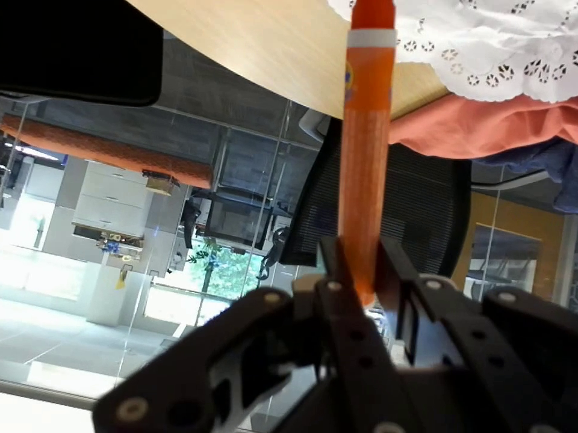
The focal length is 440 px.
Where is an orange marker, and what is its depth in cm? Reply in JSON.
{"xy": [372, 32], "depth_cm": 13.8}
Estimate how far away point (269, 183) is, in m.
4.342
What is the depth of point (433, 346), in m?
0.107
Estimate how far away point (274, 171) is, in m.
4.302
